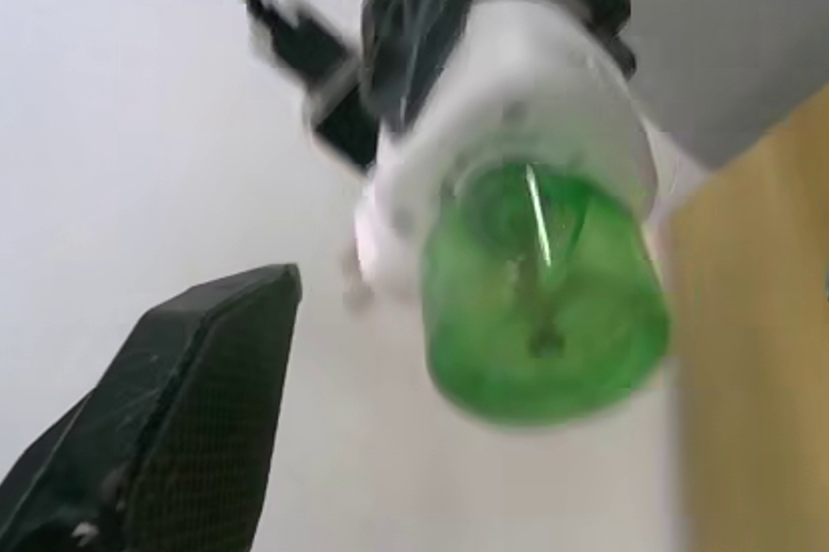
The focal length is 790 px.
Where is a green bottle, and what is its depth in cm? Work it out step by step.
Location: (545, 309)
Opposite edges: (545, 169), (545, 423)
Apparent span = 423 - 169 = 254 px
Actual span ≈ 4.6 cm
Distance from the camera = focal length · actual span / apparent span = 790 · 4.6 / 254 = 14.3 cm
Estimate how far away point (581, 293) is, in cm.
13.2
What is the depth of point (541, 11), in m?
0.162
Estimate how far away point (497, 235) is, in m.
0.136
